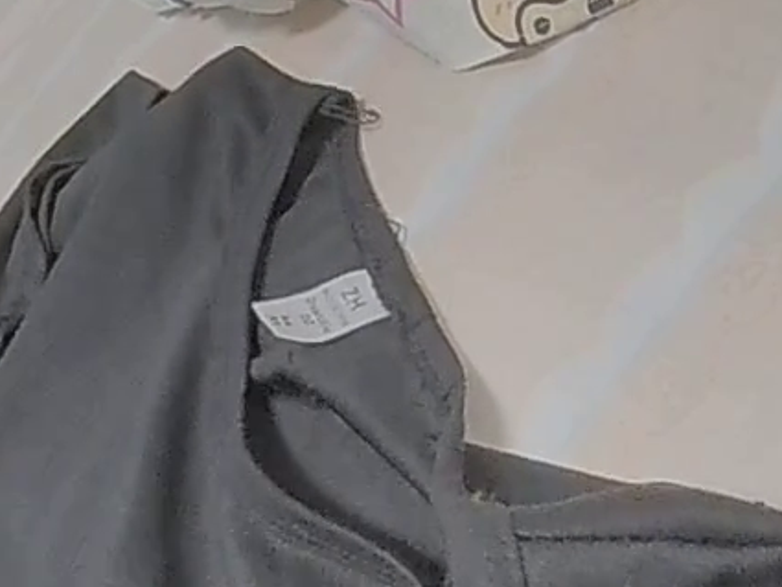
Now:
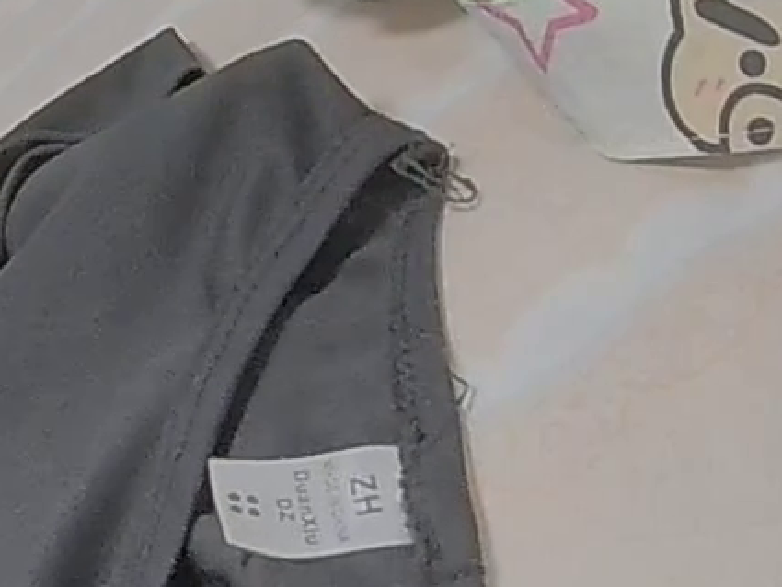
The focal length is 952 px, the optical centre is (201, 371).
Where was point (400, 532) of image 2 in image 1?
[379, 311]
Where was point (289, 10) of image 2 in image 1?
[218, 33]
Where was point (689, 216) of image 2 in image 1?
[510, 89]
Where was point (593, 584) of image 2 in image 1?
[500, 301]
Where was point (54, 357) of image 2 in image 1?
[119, 302]
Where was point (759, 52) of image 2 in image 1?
out of view
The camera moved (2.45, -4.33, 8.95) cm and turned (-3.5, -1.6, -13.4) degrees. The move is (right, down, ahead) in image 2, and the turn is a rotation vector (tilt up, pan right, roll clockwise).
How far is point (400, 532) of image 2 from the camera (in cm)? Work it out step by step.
Match in image 1: (379, 311)
Lens distortion: small
Corrected for the turn = (379, 311) rotated by (3.5, 1.6, 13.4) degrees = (423, 299)
Parallax in y = 299 − 532 = -233 px
Pixels from centre = 299 − 371 = -72 px
Depth = (focal length × move down − pixels from centre × move ahead) ÷ parallax = (952 × (-4.33) − (-72) × 8.95) ÷ (-233) = (-4122.16 − (-644.4)) ÷ (-233) = -3477.76 ÷ (-233) = 14.9 cm
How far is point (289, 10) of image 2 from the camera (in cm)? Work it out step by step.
Match in image 1: (218, 33)
Lens distortion: too large to triangulate
Depth by eye ≈ 28.9 cm
